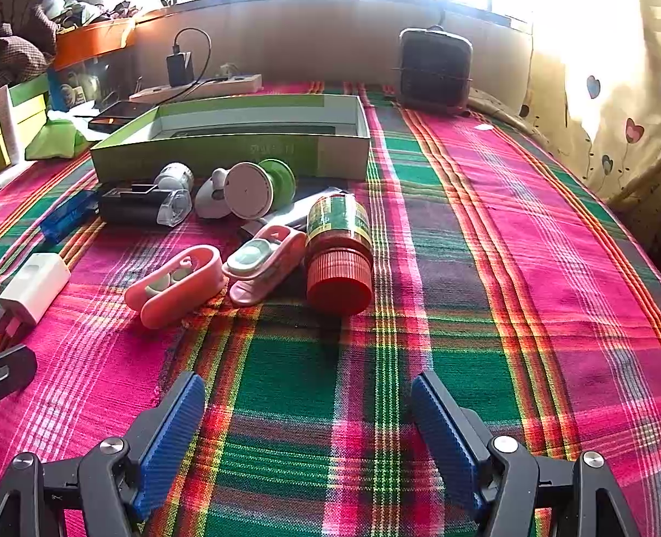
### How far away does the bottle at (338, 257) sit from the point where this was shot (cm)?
I'd say 13.7 cm.

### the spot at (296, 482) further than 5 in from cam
no

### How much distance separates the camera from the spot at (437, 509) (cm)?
The camera is 8.5 cm from the spot at (437, 509).

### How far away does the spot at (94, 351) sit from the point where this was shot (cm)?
Estimated at 12.2 cm.

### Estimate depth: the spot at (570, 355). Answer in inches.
Around 5.3 in.

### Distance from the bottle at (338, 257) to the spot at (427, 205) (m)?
0.121 m

